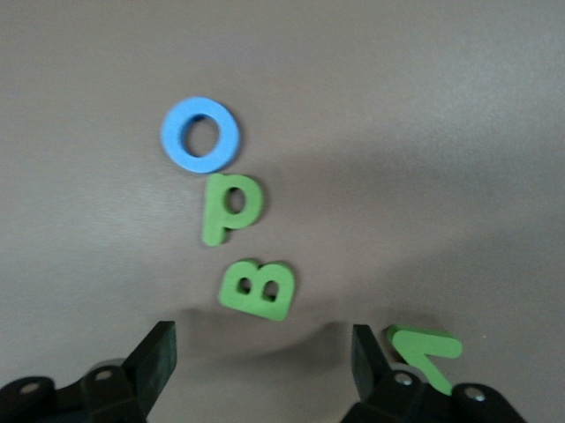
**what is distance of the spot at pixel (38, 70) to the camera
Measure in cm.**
15.3 centimeters from the camera.

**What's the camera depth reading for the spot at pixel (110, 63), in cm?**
15.3 centimeters or so.

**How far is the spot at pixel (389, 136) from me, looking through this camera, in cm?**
It's 15.3 centimeters away.

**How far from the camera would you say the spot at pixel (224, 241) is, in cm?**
Its depth is about 15.8 centimeters.

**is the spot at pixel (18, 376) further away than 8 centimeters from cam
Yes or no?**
yes

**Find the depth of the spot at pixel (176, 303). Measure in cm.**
Approximately 16.0 centimeters.

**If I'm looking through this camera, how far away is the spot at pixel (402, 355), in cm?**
It's 15.3 centimeters away.

